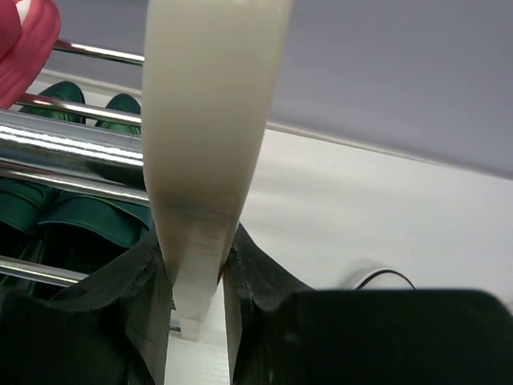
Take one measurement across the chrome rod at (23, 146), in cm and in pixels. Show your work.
Actual span ≈ 1.9 cm
Opposite edges: (20, 166), (30, 115)
Apparent span = √((30 - 20)² + (166 - 115)²) = 52 px
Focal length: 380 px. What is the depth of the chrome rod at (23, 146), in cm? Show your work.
Depth = focal length × actual span / apparent span = 380 × 1.9 / 52 = 13.9 cm
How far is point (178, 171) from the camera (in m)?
0.069
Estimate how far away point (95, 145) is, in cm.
12.6
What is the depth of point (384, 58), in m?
0.378
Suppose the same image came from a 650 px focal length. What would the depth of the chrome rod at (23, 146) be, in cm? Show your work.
Depth = focal length × actual span / apparent span = 650 × 1.9 / 52 = 23.8 cm
